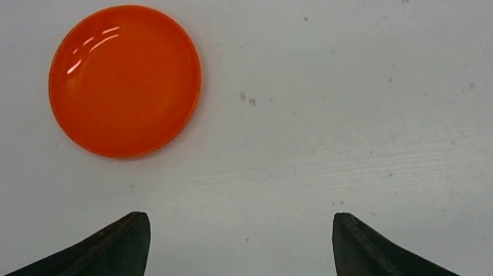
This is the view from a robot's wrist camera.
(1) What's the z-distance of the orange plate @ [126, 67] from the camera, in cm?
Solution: Close to 40.0 centimeters.
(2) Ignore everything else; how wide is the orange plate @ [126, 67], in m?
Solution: Close to 0.146 meters.
